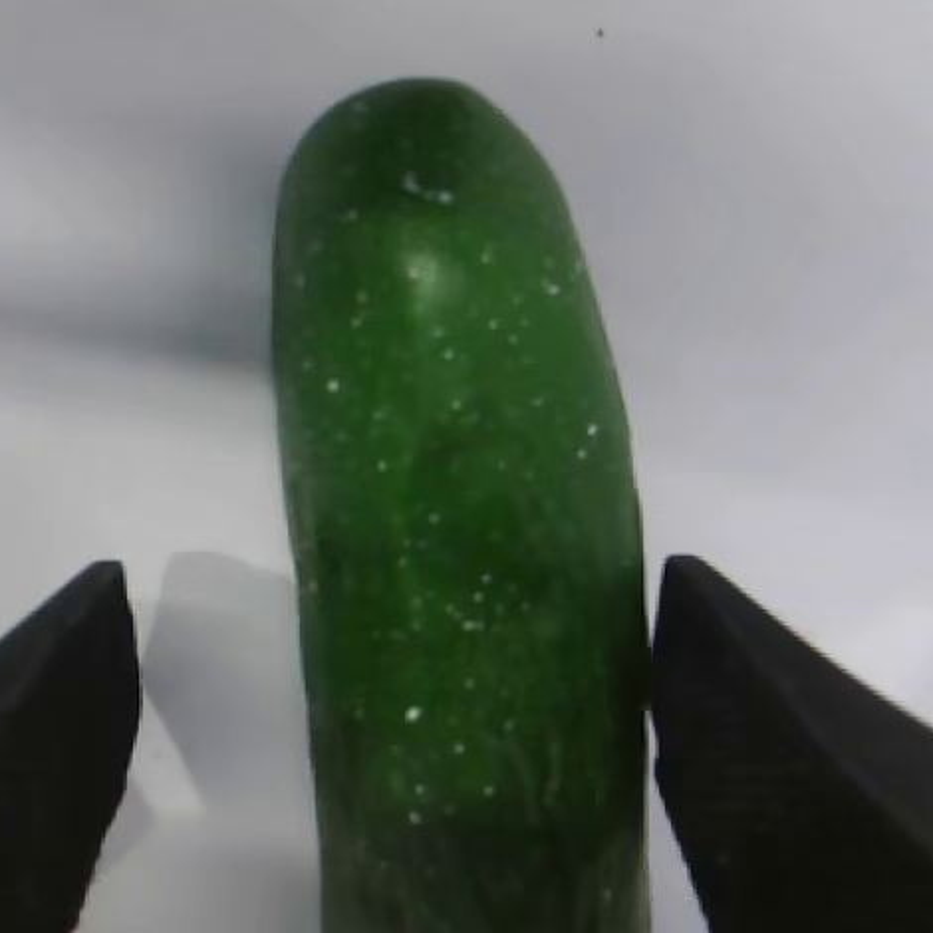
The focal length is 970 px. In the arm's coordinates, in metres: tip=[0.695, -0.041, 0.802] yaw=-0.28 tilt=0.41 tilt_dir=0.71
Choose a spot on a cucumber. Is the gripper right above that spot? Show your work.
Cucumber: pixel (447, 437)
Where the gripper would land: (391, 624)
Gap right in the picture: about 0.001 m
Gap up in the picture: about 0.025 m
Picture right, in the arm's axes = (cos(yaw), sin(yaw)) = (cos(-0.28), sin(-0.28)) = (0.961, -0.276)
Picture up, in the arm's axes = (-sin(yaw), cos(yaw)) = (0.276, 0.961)
Move = gap right * picture right + gap up * picture up = 0.001 * (0.961, -0.276) + 0.025 * (0.276, 0.961) = (0.008, 0.024) m
New position = tip + move = (0.695, -0.041) + (0.008, 0.024) = (0.703, -0.017) m
Length of the move = sqrt(0.008^2 + 0.024^2) = 0.025 m
Lined up (within 0.02 m)? 0.025 >= 0.02, so no
